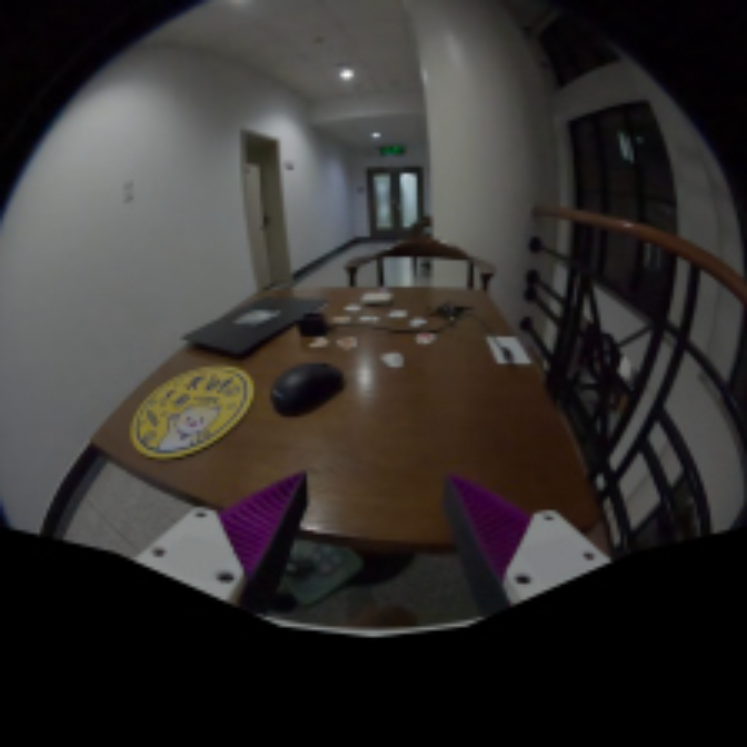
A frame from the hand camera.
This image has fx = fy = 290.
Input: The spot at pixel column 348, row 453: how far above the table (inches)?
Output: approximately 0.0 inches
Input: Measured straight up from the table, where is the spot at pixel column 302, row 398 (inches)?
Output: approximately 0.6 inches
